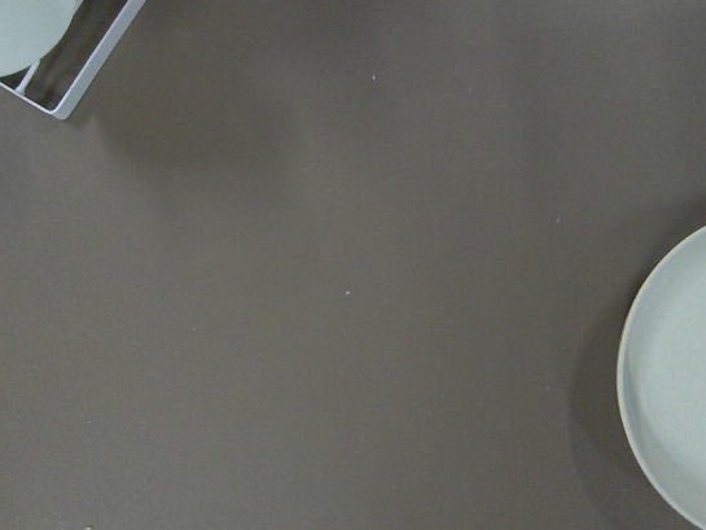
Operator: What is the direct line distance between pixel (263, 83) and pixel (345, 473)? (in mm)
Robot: 232mm.
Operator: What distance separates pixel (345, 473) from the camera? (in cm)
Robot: 35.2cm.
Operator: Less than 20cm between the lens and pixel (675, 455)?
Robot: No.
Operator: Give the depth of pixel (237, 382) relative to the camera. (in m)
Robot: 0.352m.
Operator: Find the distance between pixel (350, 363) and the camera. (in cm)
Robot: 35.3cm.
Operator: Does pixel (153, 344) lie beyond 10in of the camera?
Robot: Yes.
